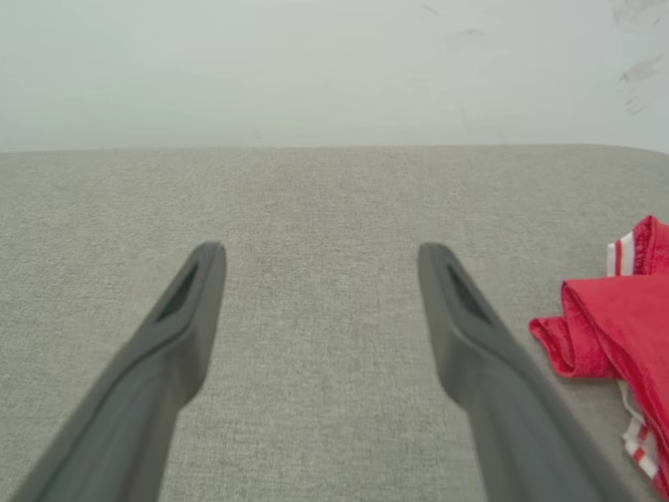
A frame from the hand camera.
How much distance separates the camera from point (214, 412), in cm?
Approximately 24cm.
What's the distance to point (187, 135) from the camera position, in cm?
Approximately 65cm.
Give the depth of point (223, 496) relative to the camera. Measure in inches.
Approximately 8in.
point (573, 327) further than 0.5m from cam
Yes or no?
No.
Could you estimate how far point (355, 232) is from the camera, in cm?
Approximately 35cm.
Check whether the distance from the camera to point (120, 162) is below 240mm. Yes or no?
No.
